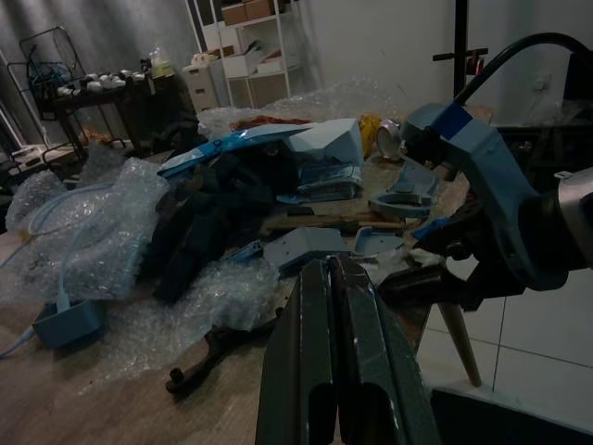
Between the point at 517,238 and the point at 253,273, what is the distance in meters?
0.18

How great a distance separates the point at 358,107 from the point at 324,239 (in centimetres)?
30.4

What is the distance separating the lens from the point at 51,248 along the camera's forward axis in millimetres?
357

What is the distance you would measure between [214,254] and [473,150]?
223mm

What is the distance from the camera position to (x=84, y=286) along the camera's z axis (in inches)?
12.36

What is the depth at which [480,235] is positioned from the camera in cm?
23.8

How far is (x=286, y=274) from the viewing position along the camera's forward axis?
33.9cm

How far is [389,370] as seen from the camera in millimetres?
66

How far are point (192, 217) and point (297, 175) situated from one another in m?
0.21

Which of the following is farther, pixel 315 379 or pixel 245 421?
pixel 245 421

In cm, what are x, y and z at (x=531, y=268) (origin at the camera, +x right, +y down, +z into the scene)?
(13.3, 2.6, 21.7)

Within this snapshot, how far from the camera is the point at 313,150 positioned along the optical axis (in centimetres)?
48.7

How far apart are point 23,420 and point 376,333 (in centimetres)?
29.3

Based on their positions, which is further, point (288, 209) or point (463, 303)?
point (288, 209)

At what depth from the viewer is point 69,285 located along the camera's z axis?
0.32m

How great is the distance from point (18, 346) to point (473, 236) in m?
0.37

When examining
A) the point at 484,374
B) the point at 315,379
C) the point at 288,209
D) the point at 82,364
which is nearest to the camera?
the point at 315,379

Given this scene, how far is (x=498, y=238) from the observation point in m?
0.23

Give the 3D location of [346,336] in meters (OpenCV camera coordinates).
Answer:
(0.009, 0.022, 0.075)

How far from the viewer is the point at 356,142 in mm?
510

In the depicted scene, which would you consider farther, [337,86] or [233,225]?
[337,86]

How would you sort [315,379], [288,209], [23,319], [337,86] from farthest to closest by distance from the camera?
[337,86] > [288,209] > [23,319] > [315,379]

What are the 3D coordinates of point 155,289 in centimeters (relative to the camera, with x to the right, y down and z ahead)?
(-12.5, 5.7, 32.8)
